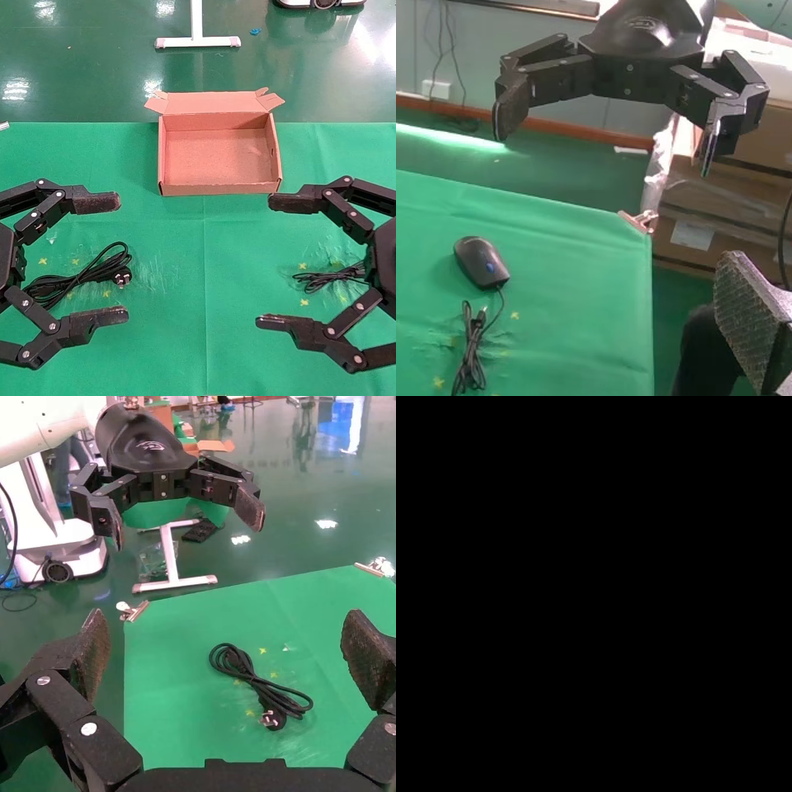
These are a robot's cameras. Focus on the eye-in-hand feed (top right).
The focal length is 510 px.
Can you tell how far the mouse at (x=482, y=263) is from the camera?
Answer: 72.5 centimetres or so.
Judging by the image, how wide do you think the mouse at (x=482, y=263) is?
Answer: About 5.8 centimetres, judging by the image.
